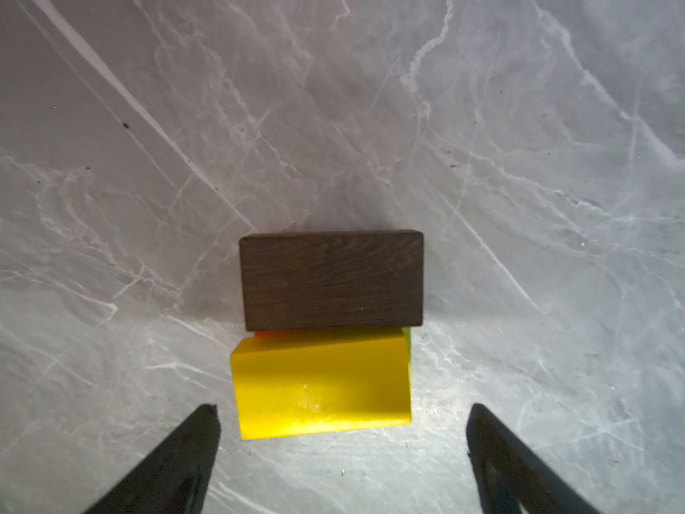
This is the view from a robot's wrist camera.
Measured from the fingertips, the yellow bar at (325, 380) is 1.3 cm away.
